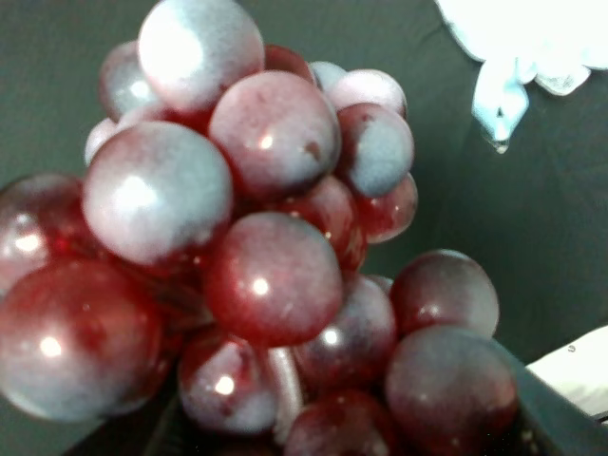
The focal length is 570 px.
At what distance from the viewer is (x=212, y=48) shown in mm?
88

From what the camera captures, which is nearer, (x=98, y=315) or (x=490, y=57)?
(x=98, y=315)

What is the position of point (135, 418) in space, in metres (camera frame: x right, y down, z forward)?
(-0.023, 0.025, 0.077)

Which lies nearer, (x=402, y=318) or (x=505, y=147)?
(x=402, y=318)

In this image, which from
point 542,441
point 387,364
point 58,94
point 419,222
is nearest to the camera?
point 542,441

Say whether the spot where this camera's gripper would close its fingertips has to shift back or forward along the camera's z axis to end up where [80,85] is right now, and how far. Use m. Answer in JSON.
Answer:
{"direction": "forward", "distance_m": 0.223}

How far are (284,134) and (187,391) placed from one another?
1.60 inches

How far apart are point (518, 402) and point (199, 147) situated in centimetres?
5.5

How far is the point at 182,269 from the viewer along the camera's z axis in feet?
0.268

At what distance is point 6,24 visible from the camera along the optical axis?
0.334 metres

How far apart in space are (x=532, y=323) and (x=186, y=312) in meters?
0.401

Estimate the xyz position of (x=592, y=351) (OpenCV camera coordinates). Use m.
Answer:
(0.232, 0.099, 0.477)

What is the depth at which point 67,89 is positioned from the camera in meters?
0.346

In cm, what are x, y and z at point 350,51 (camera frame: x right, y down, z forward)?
(2.7, -12.0, 38.6)

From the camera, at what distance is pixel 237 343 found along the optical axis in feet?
0.284

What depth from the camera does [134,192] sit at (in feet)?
0.239

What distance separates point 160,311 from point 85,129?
0.980ft

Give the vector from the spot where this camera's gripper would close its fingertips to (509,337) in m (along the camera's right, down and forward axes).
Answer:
(0.147, 0.050, 0.312)

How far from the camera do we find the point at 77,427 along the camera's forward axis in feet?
1.203

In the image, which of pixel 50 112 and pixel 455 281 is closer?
pixel 455 281

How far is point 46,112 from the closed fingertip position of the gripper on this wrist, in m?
0.290

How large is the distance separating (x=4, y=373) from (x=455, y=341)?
2.37 inches

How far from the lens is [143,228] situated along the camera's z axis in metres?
0.073

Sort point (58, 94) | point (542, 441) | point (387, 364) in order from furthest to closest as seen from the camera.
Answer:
point (58, 94) > point (387, 364) > point (542, 441)

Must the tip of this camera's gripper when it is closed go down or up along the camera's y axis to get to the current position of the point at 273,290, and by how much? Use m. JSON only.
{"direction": "up", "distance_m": 0.022}

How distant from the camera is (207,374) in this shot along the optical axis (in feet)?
0.278

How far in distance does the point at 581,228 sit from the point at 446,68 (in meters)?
0.161
